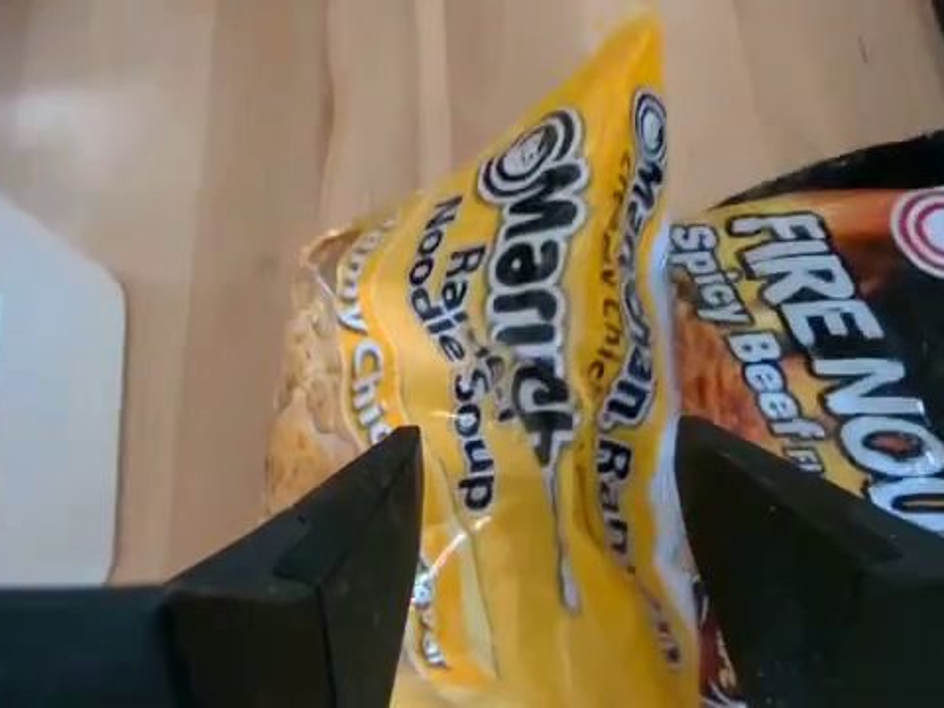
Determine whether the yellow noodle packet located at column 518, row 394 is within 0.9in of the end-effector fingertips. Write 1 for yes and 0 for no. 1
